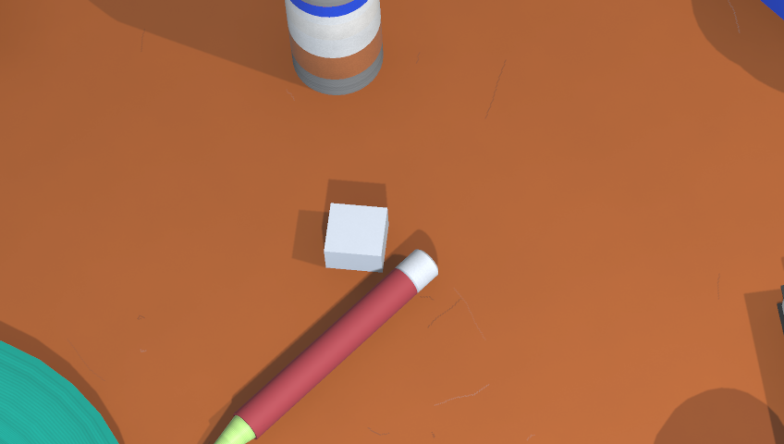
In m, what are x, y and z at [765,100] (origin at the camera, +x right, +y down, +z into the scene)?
(0.180, -0.059, 1.297)

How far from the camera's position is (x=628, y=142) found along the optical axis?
4.227 ft

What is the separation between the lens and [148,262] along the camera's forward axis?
49.89 inches

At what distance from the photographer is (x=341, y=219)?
4.118 ft

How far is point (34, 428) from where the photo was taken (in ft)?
3.992

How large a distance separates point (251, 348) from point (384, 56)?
168 millimetres

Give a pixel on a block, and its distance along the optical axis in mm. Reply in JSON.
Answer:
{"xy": [356, 238], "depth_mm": 1250}

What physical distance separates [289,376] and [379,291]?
0.059 metres

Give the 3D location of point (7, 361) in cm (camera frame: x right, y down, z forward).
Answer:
(-17.6, 6.4, 122.9)

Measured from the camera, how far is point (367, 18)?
125.9 centimetres

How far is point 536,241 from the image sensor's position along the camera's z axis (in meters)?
1.265

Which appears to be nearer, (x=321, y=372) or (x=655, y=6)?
(x=321, y=372)

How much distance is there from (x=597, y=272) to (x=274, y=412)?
0.549 feet

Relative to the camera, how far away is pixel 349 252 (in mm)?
1247

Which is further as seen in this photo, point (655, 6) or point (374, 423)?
point (655, 6)

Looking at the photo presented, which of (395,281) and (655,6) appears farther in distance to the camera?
(655,6)

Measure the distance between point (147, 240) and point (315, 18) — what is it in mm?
133

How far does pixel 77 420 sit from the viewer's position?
1.215 m
